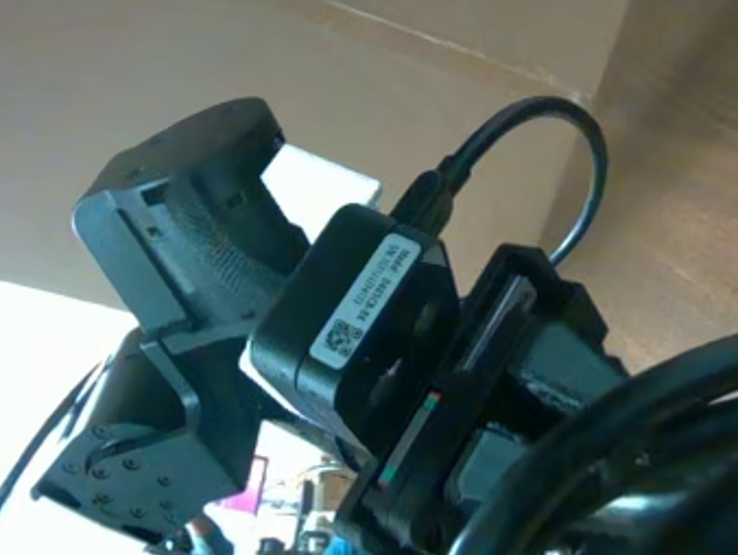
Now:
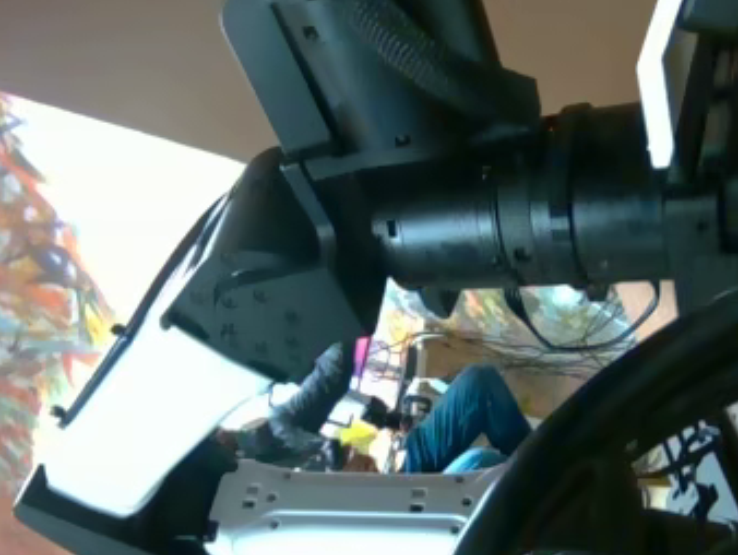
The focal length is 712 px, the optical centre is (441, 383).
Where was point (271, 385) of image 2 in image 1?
[147, 547]
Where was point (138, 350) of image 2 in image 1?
[5, 522]
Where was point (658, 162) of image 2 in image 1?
moved
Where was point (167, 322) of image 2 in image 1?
[37, 493]
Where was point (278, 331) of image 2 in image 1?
[151, 495]
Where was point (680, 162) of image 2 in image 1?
moved
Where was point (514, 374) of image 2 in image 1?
hidden
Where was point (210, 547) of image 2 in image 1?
out of view
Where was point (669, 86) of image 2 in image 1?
moved
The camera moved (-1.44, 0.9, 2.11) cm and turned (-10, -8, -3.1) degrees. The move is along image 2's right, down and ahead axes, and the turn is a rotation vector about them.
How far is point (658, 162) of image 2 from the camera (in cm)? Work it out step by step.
In image 1: it moved, so can't triangulate
Depth ≈ 18.9 cm
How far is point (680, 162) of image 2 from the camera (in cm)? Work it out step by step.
In image 1: it moved, so can't triangulate
Depth ≈ 18.7 cm
